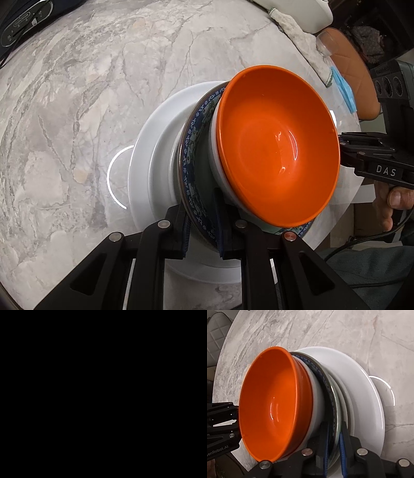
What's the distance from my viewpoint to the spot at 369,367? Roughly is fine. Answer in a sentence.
The range from the camera to the spot at 369,367 is 16 cm.

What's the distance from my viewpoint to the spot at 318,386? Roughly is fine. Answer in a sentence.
The range from the camera to the spot at 318,386 is 12 cm.

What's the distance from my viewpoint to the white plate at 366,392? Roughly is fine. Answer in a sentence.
The range from the camera to the white plate at 366,392 is 14 cm.

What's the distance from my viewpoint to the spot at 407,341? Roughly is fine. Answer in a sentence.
The range from the camera to the spot at 407,341 is 13 cm.

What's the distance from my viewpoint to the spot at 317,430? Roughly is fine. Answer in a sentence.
The range from the camera to the spot at 317,430 is 12 cm.

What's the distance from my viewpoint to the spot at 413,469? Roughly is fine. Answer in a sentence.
The range from the camera to the spot at 413,469 is 5 cm.

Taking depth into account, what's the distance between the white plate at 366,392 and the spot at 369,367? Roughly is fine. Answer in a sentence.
A straight line from the white plate at 366,392 to the spot at 369,367 would be 4 cm long.

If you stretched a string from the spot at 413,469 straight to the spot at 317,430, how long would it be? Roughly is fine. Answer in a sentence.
A string stretched from the spot at 413,469 to the spot at 317,430 would measure 8 cm.

